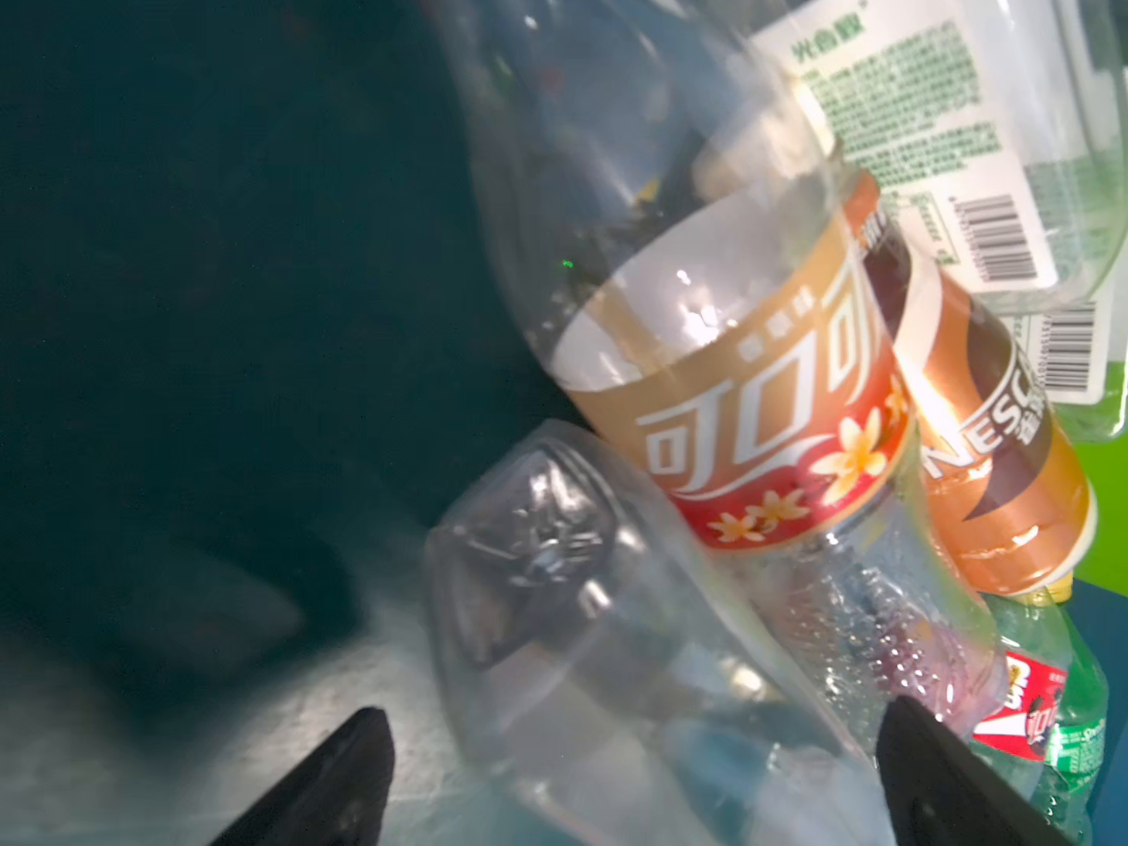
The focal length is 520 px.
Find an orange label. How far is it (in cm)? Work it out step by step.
Location: (765, 428)
Edge pixels: (660, 484), (888, 339)
Size in pixels = √((888 - 660)² + (484 - 339)²) = 270 px
Actual size ≈ 4.8 cm
Depth = focal length × actual size / size in pixels = 520 × 4.8 / 270 = 9.2 cm
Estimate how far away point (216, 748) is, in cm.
9.8
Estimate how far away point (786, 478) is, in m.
0.09
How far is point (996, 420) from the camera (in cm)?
13.1
